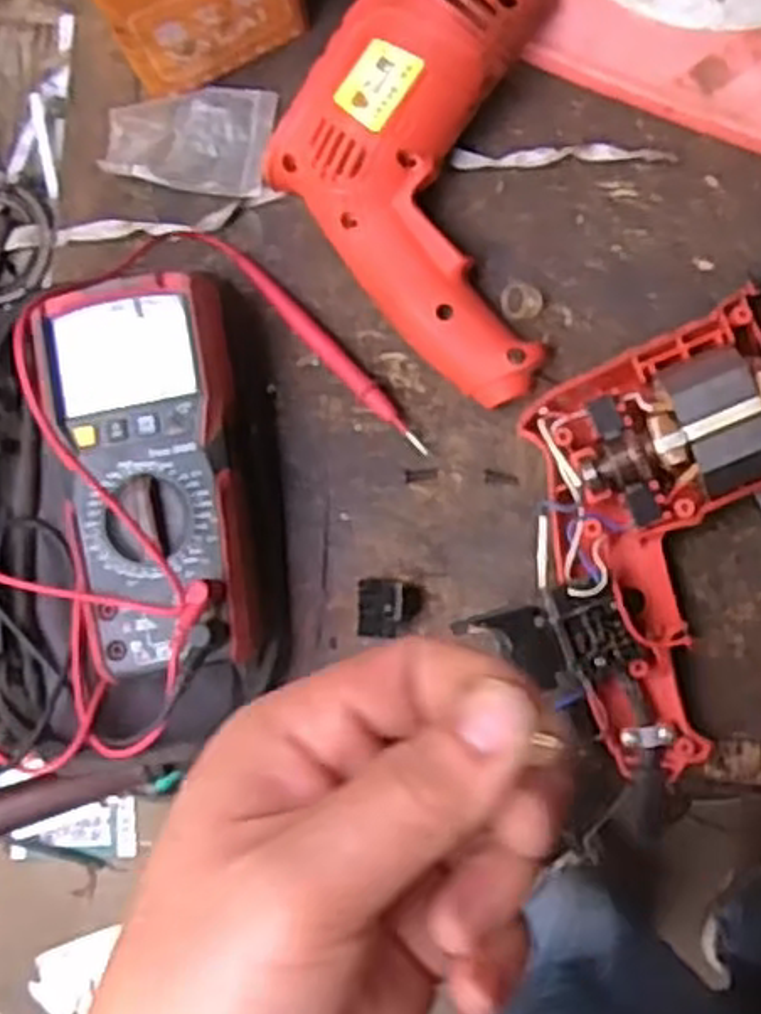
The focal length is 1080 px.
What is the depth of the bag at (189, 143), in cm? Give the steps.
Opposite edges: (106, 143), (266, 143)
Real size ≈ 8.3 cm
Apparent size = 266 − 106 = 160 px
Depth = focal length × real size / apparent size = 1080 × 8.3 / 160 = 56.0 cm
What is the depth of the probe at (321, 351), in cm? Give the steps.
Opposite edges: (217, 236), (429, 454)
Real size ≈ 15.2 cm
Apparent size = √((429 − 217)² + (454 − 236)²) = 304 px
Depth = focal length × real size / apparent size = 1080 × 15.2 / 304 = 54.0 cm
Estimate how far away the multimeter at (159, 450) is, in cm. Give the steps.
Opposite edges: (113, 278), (159, 670)
Real size ≈ 18.6 cm
Apparent size = √((159 − 113)² + (670 − 278)²) = 395 px
Depth = focal length × real size / apparent size = 1080 × 18.6 / 395 = 50.9 cm
